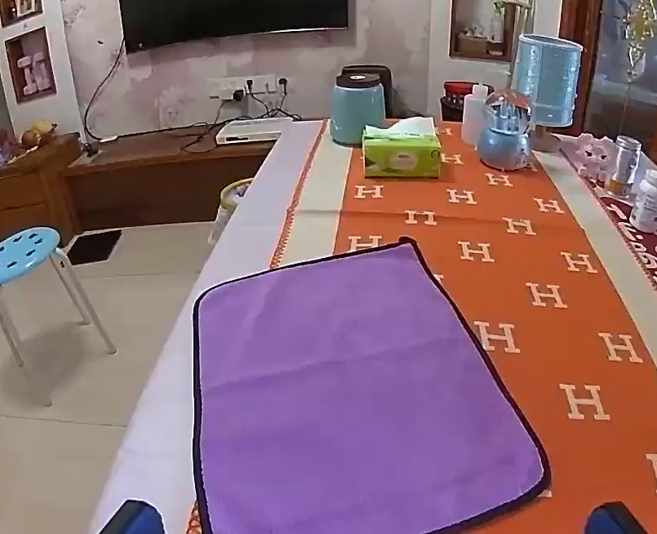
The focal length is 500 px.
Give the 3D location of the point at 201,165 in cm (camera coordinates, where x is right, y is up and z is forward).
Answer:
(-56.9, 47.1, 220.2)

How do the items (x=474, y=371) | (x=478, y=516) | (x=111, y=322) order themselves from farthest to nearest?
(x=111, y=322) > (x=474, y=371) > (x=478, y=516)

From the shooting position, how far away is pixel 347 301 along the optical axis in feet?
1.849

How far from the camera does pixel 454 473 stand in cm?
37.0

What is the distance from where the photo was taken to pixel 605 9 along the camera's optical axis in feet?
4.505

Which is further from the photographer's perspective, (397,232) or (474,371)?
(397,232)

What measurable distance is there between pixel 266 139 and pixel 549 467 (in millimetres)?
1990

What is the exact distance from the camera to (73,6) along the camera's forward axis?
2.106m

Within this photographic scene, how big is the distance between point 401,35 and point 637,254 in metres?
1.872

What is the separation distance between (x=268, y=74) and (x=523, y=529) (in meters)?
2.357

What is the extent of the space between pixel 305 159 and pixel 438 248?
0.391 metres

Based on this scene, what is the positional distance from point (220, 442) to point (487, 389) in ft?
0.818

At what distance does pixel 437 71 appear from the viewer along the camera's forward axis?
2.188 meters

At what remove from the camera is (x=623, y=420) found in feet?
1.329

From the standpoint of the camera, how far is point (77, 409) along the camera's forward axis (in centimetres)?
143.9

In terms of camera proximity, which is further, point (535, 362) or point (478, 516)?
point (535, 362)

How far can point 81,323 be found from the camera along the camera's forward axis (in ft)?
5.894

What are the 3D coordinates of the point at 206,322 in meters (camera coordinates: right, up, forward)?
(-0.135, -0.059, 0.545)

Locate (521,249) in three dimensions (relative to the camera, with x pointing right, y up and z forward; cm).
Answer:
(26.5, 3.1, 66.1)

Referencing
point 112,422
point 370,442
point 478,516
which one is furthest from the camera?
point 112,422

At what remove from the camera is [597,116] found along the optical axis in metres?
1.550

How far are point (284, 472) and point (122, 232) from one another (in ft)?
7.381

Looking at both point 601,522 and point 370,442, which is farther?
point 370,442
